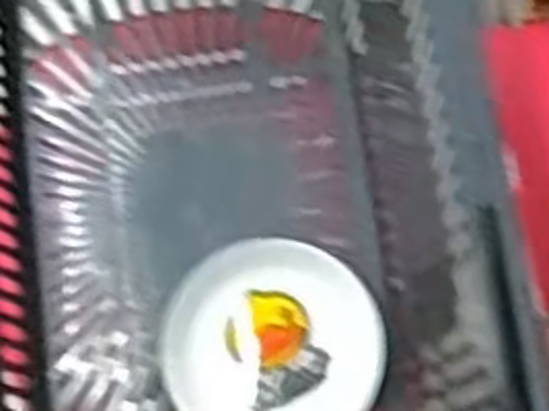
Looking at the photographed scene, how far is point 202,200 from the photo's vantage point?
82.3 cm

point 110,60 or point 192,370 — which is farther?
point 110,60

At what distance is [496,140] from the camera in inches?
39.52

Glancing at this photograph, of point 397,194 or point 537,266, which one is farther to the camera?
point 537,266

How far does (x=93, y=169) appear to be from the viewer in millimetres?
872

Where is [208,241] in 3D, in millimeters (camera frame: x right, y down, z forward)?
(-42, 23, 814)

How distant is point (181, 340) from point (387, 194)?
0.521 ft

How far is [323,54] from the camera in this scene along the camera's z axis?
0.859m

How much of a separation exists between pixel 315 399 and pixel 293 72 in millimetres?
224

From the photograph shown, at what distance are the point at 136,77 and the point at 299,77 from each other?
0.112 m

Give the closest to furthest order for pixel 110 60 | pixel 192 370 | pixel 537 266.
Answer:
1. pixel 192 370
2. pixel 110 60
3. pixel 537 266

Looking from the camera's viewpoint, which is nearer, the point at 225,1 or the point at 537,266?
the point at 225,1

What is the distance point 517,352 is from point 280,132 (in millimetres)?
288

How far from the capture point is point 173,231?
0.826 meters

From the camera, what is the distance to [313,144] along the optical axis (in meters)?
0.818

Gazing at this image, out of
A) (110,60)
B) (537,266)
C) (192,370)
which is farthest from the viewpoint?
(537,266)

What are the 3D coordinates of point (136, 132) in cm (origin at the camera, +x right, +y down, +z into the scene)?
(-9.3, -5.0, 86.8)

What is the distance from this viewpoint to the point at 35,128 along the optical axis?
864mm

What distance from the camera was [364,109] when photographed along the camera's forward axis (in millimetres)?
821

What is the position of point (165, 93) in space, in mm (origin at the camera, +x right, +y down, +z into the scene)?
(-74, -76, 865)

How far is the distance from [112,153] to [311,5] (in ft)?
0.556

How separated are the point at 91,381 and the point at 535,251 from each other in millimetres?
372

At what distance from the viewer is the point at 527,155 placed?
0.991 metres
